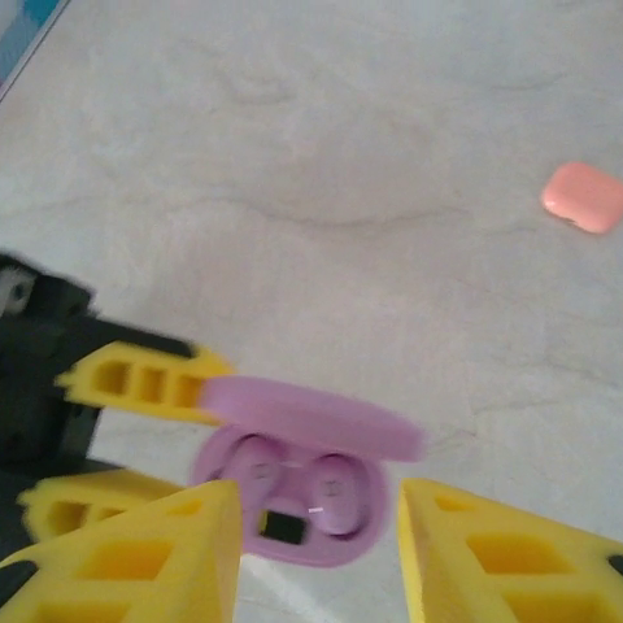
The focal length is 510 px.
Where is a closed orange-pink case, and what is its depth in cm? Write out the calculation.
Location: (586, 196)
Endpoints: (572, 225), (601, 170)
Size in the image = sqrt((601 - 572)^2 + (225 - 170)^2) = 62 px
True size ≈ 4.8 cm
Depth = focal length * true size / size in the image = 510 * 4.8 / 62 = 39.5 cm
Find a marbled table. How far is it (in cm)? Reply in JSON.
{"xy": [419, 117], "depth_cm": 46.1}
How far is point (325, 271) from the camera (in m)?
0.453
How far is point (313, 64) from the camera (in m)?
0.499
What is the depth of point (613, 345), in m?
0.385
